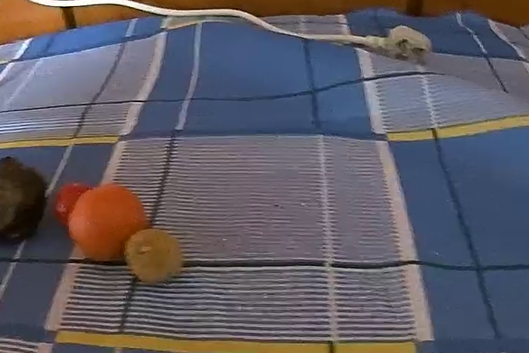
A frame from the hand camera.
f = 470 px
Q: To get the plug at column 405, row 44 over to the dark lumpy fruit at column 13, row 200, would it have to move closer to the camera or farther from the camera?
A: Closer.
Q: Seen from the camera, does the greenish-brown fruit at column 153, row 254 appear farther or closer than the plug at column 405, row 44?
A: Closer.
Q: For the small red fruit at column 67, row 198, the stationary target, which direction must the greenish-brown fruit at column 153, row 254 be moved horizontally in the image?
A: Left.
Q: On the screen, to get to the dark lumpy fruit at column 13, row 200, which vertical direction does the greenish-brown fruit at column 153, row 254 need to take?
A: Up.
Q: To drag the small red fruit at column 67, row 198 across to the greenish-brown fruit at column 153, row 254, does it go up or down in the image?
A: Down.
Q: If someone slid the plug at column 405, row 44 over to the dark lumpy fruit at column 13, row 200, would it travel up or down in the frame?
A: Down.
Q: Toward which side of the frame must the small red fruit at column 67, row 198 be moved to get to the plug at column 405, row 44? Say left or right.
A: Right.
